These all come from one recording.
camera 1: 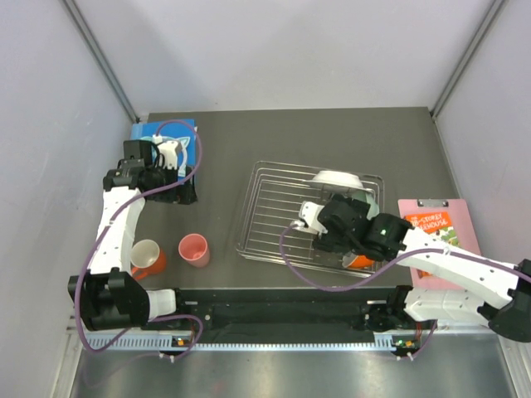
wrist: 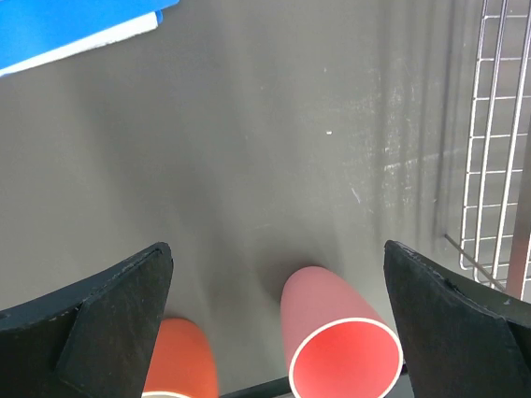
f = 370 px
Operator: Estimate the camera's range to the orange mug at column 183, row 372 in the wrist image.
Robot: Maybe 254 millimeters.
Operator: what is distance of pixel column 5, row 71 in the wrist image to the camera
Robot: About 261 millimeters.
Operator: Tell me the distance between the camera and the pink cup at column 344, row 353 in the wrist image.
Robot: The pink cup at column 344, row 353 in the wrist image sits about 286 millimeters away.
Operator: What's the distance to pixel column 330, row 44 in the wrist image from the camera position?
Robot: Estimated at 284 millimeters.
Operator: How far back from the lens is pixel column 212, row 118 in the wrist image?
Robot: About 288 millimeters.
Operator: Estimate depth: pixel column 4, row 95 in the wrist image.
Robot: I'd say 268 millimeters.
